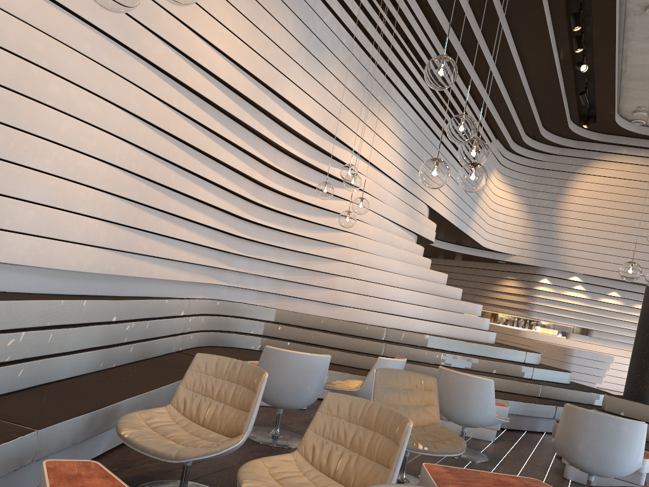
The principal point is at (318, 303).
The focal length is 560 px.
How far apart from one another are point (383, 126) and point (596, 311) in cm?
964

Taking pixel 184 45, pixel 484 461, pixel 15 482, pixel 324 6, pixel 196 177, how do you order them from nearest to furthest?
pixel 15 482 → pixel 184 45 → pixel 196 177 → pixel 484 461 → pixel 324 6

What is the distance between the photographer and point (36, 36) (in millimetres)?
2958

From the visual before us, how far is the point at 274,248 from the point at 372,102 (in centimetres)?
210

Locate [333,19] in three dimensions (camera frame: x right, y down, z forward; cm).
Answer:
(16, -281, 553)

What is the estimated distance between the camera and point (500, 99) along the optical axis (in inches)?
422

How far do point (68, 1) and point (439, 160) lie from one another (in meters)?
2.21

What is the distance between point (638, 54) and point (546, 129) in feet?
11.1

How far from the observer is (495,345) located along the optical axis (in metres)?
7.81

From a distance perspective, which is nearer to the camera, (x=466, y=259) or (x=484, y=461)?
(x=484, y=461)

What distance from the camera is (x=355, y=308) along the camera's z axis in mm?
7195

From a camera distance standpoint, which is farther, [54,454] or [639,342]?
[639,342]

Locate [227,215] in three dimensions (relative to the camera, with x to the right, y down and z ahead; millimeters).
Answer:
(-878, -852, 5406)

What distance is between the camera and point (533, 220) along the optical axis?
13590 millimetres

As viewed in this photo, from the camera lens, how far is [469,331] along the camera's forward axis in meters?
7.82

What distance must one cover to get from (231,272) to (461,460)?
3.09m

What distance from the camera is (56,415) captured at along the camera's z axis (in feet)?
9.48

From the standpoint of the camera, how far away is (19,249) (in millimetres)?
3102

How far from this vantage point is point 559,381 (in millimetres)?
7769

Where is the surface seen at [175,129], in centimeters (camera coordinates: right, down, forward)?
(-105, -128, 409)

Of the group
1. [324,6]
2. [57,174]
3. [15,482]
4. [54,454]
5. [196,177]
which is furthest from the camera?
[324,6]

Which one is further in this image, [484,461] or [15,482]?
[484,461]

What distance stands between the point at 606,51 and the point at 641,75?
154 cm
